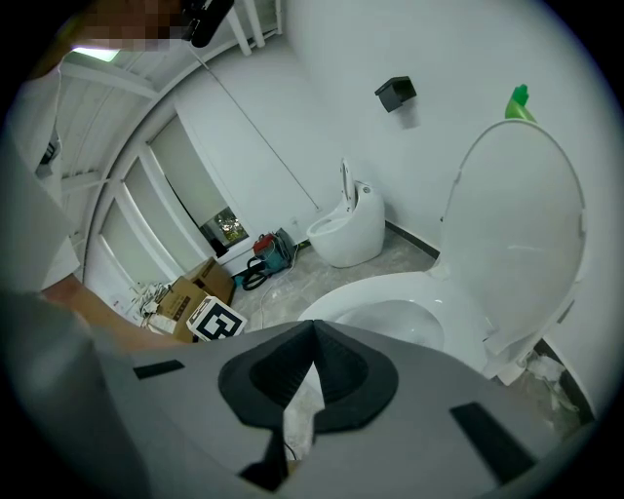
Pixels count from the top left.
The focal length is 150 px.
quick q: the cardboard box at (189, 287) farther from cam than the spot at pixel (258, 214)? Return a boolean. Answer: False
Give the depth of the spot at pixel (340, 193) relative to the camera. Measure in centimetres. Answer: Somewhere near 169.5 centimetres.
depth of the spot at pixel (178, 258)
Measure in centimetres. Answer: 188.7 centimetres or so.
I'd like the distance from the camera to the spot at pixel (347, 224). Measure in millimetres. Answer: I'd estimate 1014 millimetres.
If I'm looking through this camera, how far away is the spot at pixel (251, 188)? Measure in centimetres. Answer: 159.5 centimetres from the camera.
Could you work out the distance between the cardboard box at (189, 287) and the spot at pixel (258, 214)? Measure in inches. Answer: I'd say 43.9 inches.
